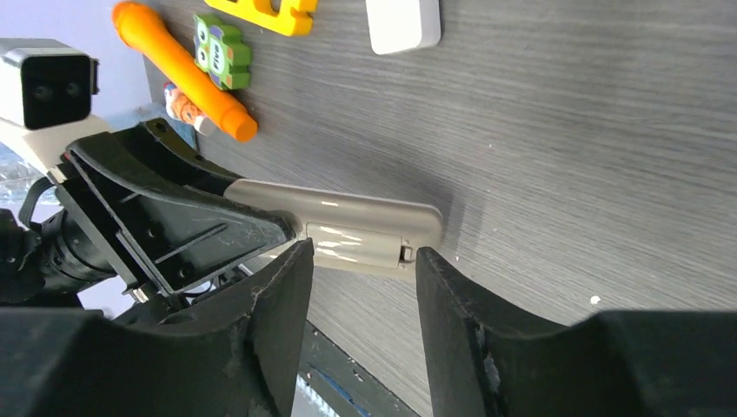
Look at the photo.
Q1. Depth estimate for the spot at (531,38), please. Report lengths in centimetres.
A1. 17.4cm.

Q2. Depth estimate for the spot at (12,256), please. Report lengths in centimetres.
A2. 22.6cm.

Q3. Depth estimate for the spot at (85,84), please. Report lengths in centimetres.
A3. 22.5cm.

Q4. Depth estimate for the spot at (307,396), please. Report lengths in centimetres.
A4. 47.6cm.

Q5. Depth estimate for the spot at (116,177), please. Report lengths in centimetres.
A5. 19.7cm.

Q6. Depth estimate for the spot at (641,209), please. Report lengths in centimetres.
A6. 16.5cm.

